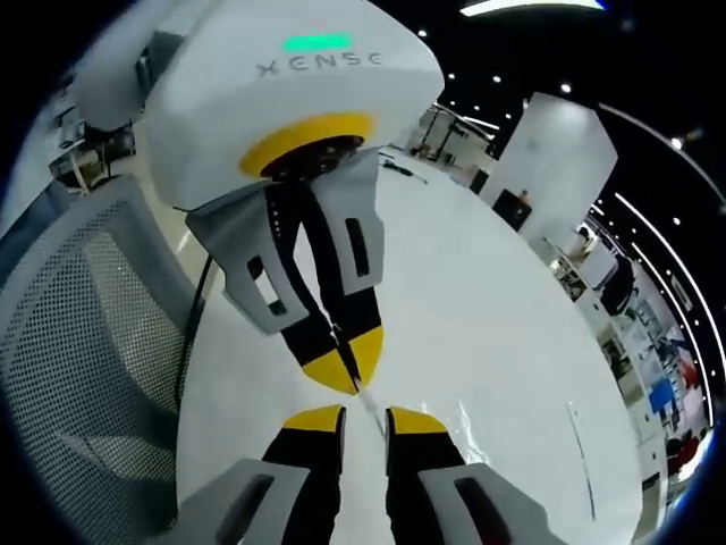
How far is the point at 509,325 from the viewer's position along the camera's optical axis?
0.402m

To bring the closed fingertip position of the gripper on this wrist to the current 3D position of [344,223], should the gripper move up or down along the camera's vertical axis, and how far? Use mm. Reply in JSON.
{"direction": "up", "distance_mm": 81}

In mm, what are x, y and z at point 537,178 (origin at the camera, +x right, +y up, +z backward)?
(1834, 1136, -1865)

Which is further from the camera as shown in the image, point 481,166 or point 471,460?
point 481,166

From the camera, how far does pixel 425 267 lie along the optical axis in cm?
42.5

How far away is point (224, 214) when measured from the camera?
72mm

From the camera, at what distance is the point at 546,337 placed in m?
0.429

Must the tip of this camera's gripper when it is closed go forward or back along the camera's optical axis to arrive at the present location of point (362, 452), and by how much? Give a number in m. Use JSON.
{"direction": "forward", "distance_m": 0.042}

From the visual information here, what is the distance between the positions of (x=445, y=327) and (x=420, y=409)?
140 mm

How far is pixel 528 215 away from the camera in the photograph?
77.13 inches

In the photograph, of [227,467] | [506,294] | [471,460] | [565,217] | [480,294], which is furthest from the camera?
[565,217]

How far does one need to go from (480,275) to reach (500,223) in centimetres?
80.5

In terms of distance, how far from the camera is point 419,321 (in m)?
0.315

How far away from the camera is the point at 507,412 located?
24.8cm

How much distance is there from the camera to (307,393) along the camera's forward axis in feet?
0.638

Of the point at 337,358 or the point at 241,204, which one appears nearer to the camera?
the point at 241,204

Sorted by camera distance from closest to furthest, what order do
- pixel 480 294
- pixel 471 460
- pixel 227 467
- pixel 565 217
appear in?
pixel 227 467
pixel 471 460
pixel 480 294
pixel 565 217

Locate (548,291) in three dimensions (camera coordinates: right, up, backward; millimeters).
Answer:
(656, -21, -669)

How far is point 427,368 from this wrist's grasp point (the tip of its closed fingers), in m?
0.155

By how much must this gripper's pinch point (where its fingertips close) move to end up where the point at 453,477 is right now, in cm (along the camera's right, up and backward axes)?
(1.2, 0.3, 8.2)

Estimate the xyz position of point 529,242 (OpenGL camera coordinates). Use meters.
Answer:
(1.759, 0.460, -2.091)

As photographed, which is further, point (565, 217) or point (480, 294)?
point (565, 217)

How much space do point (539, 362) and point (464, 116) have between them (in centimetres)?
637.1

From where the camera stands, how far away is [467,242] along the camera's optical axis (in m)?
0.618

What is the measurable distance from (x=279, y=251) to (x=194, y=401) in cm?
16.3

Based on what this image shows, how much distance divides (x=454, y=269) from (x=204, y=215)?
1.526 ft

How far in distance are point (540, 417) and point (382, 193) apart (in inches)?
25.38
